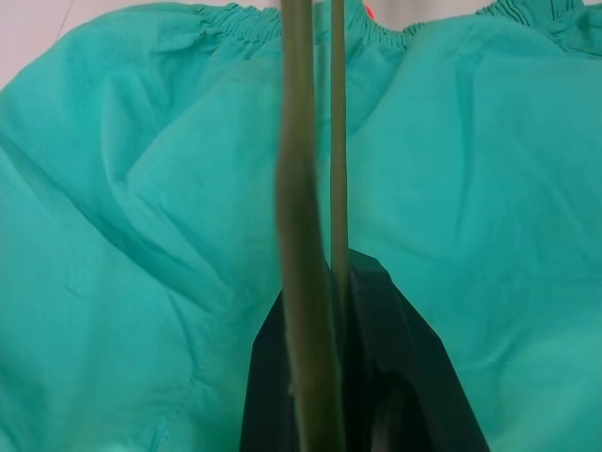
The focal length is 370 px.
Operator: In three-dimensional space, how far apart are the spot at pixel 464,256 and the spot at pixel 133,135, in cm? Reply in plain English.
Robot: The vector from the spot at pixel 464,256 to the spot at pixel 133,135 has a length of 16.1 cm.
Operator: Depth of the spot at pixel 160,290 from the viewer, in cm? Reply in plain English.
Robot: The estimated depth of the spot at pixel 160,290 from the camera is 14.3 cm.
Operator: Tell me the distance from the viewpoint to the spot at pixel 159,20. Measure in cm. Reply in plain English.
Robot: From the lens, the spot at pixel 159,20 is about 20.3 cm away.
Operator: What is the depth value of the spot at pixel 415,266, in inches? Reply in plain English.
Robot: The distance from the camera to the spot at pixel 415,266 is 4.8 in.
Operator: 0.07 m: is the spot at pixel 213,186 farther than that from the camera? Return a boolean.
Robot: True
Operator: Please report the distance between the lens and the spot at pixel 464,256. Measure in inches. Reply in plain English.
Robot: The spot at pixel 464,256 appears at a camera distance of 4.9 in.
